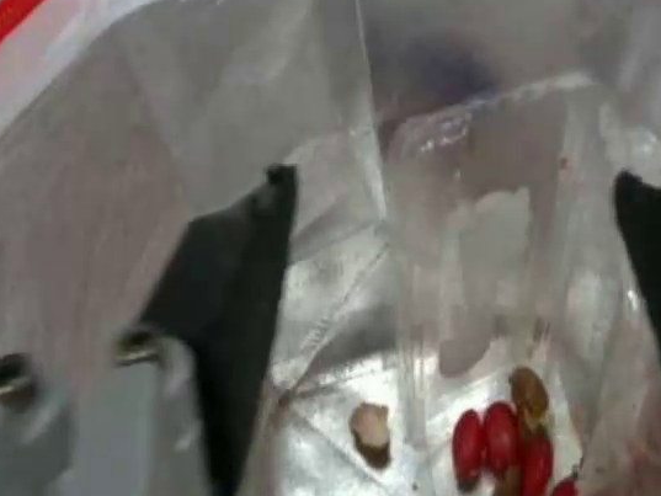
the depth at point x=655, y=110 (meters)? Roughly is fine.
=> It's 0.27m away.
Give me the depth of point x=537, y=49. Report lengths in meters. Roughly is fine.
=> About 0.27m from the camera.
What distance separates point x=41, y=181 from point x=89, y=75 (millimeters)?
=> Somewhere around 32mm.
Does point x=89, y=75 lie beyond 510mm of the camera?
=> Nope.
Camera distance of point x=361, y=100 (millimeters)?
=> It's 275mm away.
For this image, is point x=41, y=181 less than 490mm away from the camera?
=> Yep.
